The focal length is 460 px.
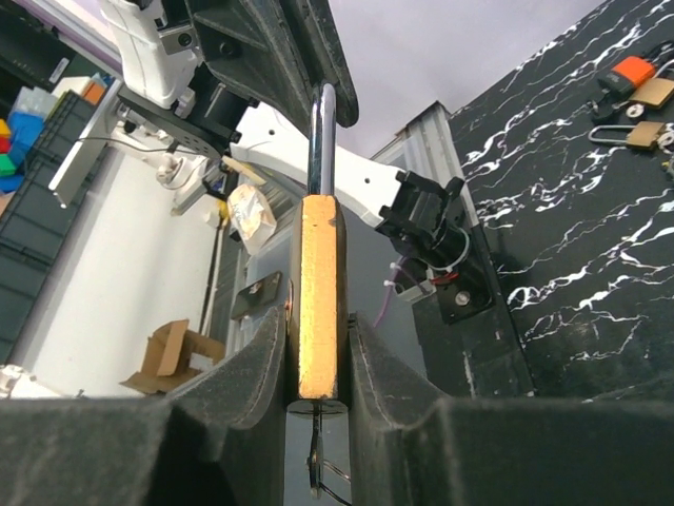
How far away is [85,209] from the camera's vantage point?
247.1 centimetres

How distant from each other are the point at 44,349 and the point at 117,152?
139.3cm

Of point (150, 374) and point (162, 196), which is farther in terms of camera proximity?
point (162, 196)

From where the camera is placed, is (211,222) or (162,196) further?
(211,222)

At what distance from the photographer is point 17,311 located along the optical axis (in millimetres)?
1944

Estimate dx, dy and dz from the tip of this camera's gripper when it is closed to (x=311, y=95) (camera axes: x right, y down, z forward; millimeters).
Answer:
(2, -74, 11)

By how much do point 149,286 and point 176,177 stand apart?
1320mm

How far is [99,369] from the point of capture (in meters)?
2.093

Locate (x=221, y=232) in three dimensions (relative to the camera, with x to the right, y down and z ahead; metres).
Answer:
(-0.812, -0.144, 3.197)

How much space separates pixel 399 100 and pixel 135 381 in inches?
75.38

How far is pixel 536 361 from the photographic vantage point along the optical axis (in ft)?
1.555

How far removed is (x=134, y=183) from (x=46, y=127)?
1.806ft

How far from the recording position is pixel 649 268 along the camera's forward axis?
0.439 m

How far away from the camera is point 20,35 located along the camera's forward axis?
78.4 cm

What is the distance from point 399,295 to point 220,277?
239.8 cm

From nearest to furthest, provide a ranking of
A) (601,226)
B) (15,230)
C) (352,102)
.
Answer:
(352,102)
(601,226)
(15,230)

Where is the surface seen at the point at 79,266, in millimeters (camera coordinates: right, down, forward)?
(-1306, 67, 2272)

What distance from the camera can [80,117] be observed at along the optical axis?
2.699m

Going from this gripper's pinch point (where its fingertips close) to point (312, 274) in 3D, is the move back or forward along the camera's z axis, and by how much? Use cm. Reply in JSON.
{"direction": "back", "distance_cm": 4.0}

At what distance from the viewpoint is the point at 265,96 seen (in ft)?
0.622

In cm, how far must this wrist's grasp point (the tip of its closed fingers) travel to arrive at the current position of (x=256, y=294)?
80.2

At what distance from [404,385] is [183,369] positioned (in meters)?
2.278

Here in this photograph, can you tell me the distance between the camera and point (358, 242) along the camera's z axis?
31.18 inches

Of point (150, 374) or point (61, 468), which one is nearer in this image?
point (61, 468)

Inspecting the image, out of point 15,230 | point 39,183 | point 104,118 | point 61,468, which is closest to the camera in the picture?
point 61,468

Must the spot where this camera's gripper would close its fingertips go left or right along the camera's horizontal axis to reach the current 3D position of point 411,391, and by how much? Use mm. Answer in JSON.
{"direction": "right", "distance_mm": 24}

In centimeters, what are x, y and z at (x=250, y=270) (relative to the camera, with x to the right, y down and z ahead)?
(-19.8, 4.0, 103.4)
